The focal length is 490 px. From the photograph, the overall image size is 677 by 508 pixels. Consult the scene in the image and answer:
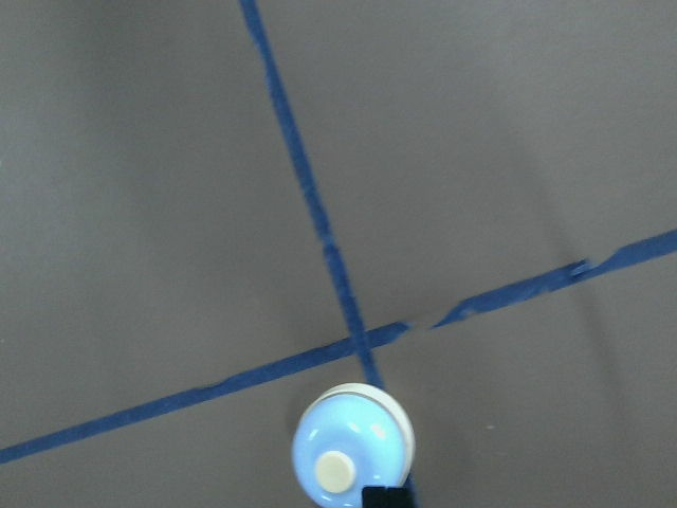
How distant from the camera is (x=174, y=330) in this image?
0.309 metres

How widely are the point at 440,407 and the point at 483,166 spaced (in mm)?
131

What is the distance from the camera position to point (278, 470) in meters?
0.288

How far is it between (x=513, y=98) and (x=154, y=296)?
243 millimetres

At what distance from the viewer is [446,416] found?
0.860 feet

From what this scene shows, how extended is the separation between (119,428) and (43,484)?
7.7 centimetres

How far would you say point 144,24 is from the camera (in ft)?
1.043

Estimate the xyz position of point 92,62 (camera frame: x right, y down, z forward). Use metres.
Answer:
(-0.167, -0.128, 0.329)

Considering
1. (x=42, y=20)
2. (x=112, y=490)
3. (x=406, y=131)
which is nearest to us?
(x=406, y=131)

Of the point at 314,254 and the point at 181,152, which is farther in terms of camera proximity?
the point at 181,152

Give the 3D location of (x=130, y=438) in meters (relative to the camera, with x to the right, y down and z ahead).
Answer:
(-0.136, 0.121, 0.317)

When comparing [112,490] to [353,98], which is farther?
[112,490]

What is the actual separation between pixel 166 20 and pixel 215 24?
0.036 meters

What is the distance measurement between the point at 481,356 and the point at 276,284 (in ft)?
0.402

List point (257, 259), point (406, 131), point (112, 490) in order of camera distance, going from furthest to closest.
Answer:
point (112, 490)
point (257, 259)
point (406, 131)

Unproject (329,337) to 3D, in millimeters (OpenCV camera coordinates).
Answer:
(-6, 49, 281)

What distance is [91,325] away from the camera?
0.327 m

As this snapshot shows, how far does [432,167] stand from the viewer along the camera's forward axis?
0.267 m

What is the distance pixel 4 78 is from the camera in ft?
1.148

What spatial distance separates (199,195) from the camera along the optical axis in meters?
0.305

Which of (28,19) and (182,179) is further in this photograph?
(28,19)

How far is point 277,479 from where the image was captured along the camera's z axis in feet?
0.947

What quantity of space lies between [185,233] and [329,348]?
0.116m
